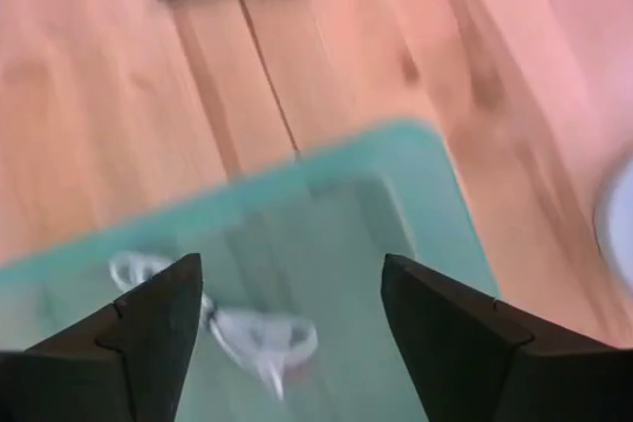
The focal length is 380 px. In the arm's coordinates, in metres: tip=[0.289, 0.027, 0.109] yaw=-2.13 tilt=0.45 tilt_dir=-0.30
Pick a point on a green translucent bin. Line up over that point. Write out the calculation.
Green translucent bin: at (292, 232)
Where the gripper would land: (306, 254)
Gap right in the image: about -0.008 m
Gap up in the image: about 0.014 m
Image right, in the arm's axes = (cos(yaw), sin(yaw)) = (cos(-2.13), sin(-2.13)) = (-0.531, -0.848)
Image up, in the arm's axes = (-sin(yaw), cos(yaw)) = (0.848, -0.531)
Move = gap right * image right + gap up * image up = -0.008 * (-0.531, -0.848) + 0.014 * (0.848, -0.531) = (0.016, -0.001) m
Target = tip + move = (0.289, 0.027) + (0.016, -0.001) = (0.305, 0.026) m
Length of the move = sqrt(0.016^2 + (-0.001)^2) = 0.016 m
Already lined up (within 0.02 m)? 0.016 < 0.02, so yes
